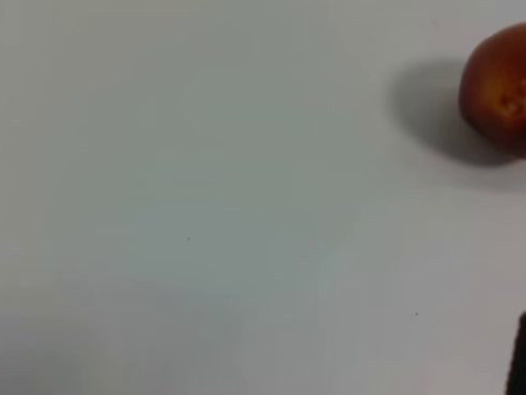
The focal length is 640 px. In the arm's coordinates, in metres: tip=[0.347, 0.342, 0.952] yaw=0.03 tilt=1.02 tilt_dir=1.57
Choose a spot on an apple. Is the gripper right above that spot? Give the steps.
Apple: at (514, 89)
Spot straight below the gripper: below the image
Offset right in the image ≈ 0.159 m
Offset up in the image ≈ 0.200 m
Image right, in the arm's axes = (cos(yaw), sin(yaw)) = (cos(0.03), sin(0.03)) = (1.000, 0.030)
Image up, in the arm's axes = (-sin(yaw), cos(yaw)) = (-0.030, 1.000)
Move = offset right · image right + offset up · image up = 0.159 · (1.000, 0.030) + 0.200 · (-0.030, 1.000) = (0.153, 0.205) m
Goal = tip + move = (0.347, 0.342) + (0.153, 0.205) = (0.500, 0.547) m
Length of the move = √(0.153² + 0.205²) = 0.256 m
Lined up (within 0.02 m)? 0.256 ≥ 0.02, so no
